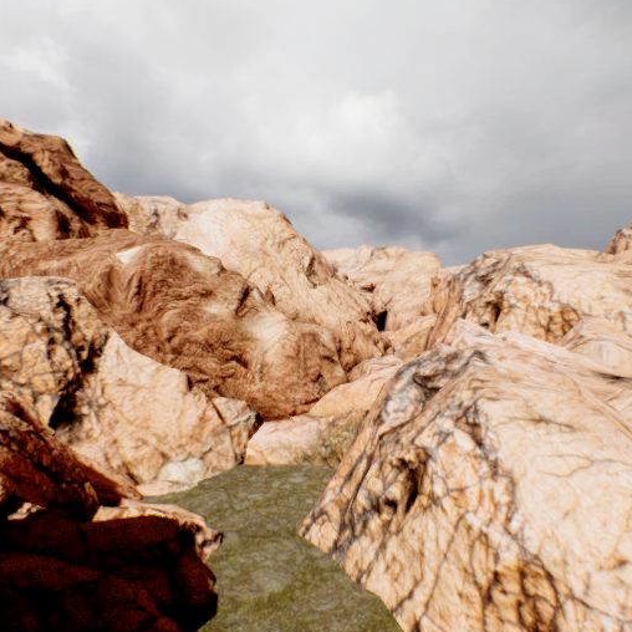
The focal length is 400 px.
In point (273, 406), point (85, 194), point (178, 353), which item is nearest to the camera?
point (178, 353)

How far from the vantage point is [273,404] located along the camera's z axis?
91.3 ft

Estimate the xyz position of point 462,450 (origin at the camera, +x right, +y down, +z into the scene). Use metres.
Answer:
(4.07, 3.74, 10.83)

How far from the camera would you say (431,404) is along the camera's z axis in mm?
13254

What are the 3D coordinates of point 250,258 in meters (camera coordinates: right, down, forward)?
(-5.76, -5.18, 36.06)

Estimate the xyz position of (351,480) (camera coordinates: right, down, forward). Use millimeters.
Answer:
(1346, 6075, 14661)

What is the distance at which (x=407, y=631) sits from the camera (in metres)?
10.1

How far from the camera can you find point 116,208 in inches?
1891

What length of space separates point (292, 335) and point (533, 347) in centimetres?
1551

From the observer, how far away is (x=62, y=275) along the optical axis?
2717cm

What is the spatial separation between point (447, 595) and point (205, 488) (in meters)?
13.8

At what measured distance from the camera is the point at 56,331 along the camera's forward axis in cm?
2339

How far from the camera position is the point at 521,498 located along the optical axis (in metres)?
9.23

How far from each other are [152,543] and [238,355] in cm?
1476

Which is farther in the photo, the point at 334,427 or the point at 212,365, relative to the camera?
the point at 212,365

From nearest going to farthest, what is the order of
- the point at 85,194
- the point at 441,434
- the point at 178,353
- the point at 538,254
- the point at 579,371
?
the point at 441,434, the point at 579,371, the point at 178,353, the point at 538,254, the point at 85,194

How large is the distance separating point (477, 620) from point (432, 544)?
5.84 feet

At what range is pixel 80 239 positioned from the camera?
114 ft

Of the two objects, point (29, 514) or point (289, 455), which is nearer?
point (29, 514)

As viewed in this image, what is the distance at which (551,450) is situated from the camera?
9.77m

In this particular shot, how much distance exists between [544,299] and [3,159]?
47396 millimetres

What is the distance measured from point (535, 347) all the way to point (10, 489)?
24.8 metres

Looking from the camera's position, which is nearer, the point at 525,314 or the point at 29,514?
the point at 29,514
